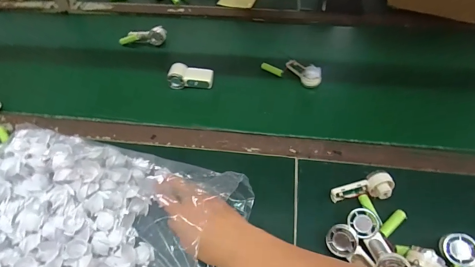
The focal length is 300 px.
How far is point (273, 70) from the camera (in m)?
0.661
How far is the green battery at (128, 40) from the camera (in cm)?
75.0
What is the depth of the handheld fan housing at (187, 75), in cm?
63.9
